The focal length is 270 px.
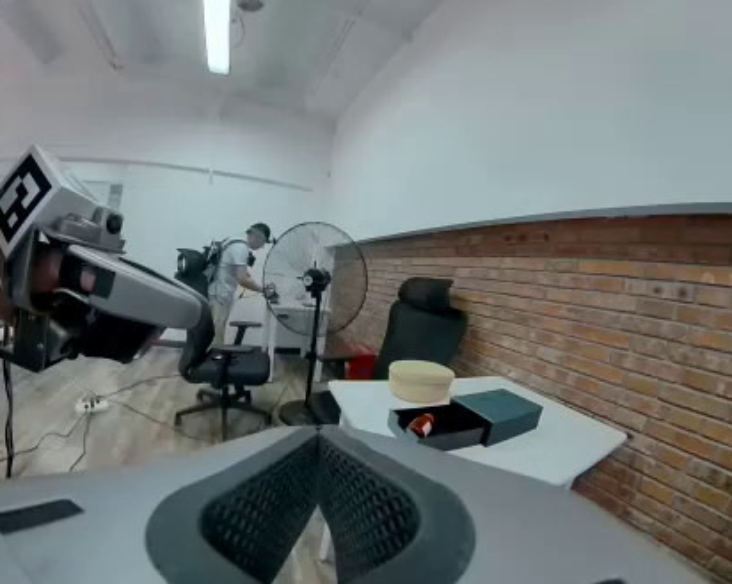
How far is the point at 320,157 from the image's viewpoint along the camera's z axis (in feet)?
11.192

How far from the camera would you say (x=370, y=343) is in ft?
7.630

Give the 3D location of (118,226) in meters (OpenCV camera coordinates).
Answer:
(-0.210, -0.059, 0.169)

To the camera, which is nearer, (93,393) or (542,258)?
(542,258)

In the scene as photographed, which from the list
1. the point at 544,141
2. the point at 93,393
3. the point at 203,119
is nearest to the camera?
the point at 544,141

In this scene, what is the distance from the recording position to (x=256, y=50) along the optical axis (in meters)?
2.078

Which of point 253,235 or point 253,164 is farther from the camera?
point 253,164

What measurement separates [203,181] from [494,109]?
3.124 meters

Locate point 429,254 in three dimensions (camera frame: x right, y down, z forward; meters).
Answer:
(0.416, -0.244, 1.768)

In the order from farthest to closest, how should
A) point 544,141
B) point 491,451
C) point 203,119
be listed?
point 203,119 > point 544,141 > point 491,451

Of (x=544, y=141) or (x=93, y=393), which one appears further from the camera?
(x=93, y=393)

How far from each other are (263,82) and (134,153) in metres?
1.838

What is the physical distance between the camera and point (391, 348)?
5.240ft

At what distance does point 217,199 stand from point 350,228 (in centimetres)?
175.0

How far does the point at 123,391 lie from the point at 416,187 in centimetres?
271.9

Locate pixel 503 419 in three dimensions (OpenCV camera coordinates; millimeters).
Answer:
(346, 308, 605)

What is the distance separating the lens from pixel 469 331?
4.579 ft

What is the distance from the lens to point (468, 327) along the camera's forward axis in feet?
4.624

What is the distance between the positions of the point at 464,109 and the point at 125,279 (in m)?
1.717

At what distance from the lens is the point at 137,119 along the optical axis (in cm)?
228.2

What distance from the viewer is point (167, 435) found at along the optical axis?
128.2 cm

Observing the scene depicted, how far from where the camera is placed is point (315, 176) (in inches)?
134.08

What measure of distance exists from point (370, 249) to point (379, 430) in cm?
205.6
